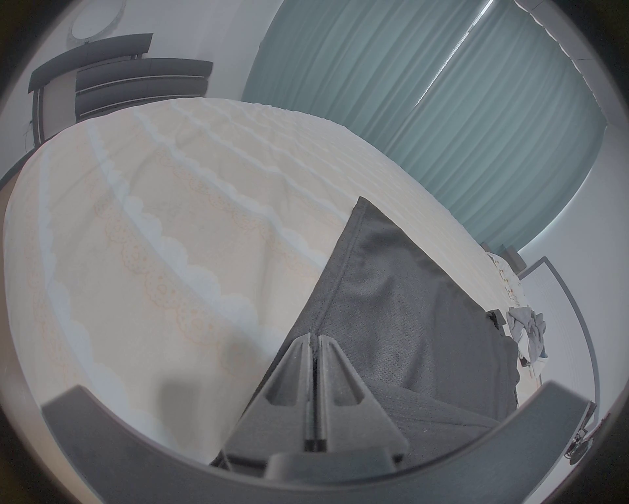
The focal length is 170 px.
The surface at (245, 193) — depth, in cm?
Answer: 14.9
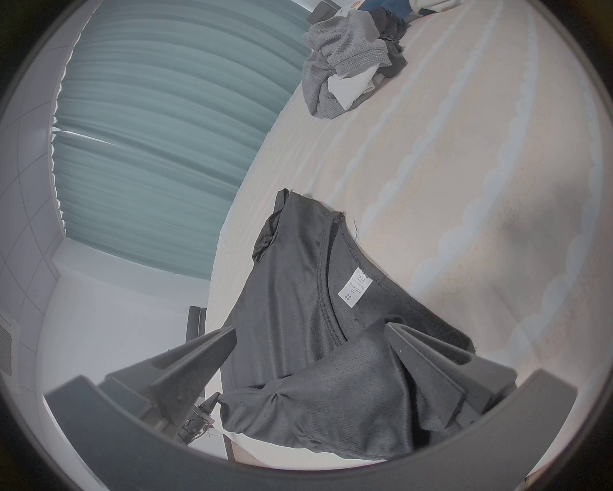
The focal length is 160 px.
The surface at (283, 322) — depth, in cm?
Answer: 22.5
